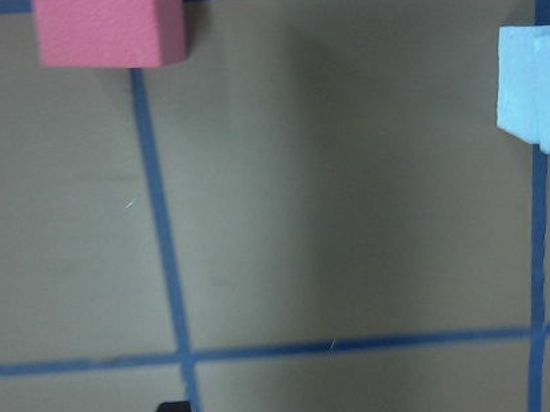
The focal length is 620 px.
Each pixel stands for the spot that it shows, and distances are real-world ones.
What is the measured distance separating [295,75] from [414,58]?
0.235 feet

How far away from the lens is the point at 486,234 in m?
0.390

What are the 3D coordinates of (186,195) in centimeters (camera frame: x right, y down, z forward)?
(-5.5, -0.7, 39.5)

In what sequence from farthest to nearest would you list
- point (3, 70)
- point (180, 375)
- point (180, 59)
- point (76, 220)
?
point (180, 375), point (76, 220), point (3, 70), point (180, 59)

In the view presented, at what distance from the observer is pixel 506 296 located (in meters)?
0.401

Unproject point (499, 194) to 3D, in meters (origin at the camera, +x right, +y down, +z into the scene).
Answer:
(0.142, -0.008, 0.381)

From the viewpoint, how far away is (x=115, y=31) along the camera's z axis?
30.9 cm

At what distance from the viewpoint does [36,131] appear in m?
0.389

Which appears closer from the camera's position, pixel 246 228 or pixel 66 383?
pixel 246 228

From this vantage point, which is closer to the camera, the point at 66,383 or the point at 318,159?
the point at 318,159

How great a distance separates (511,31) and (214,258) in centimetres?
22.8

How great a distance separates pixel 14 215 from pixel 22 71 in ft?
0.300

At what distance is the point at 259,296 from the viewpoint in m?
0.413

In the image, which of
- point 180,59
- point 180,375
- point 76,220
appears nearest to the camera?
point 180,59

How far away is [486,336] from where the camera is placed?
16.18 inches

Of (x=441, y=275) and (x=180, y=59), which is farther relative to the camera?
(x=441, y=275)

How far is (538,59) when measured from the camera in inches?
11.61

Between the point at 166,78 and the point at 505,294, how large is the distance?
257mm

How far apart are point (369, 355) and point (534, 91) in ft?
0.688

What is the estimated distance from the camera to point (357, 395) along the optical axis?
16.96 inches

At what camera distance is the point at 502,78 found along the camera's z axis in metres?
0.353

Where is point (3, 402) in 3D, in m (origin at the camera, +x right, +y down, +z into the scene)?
(-0.187, 0.135, 0.449)

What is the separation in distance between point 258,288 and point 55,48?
191 millimetres
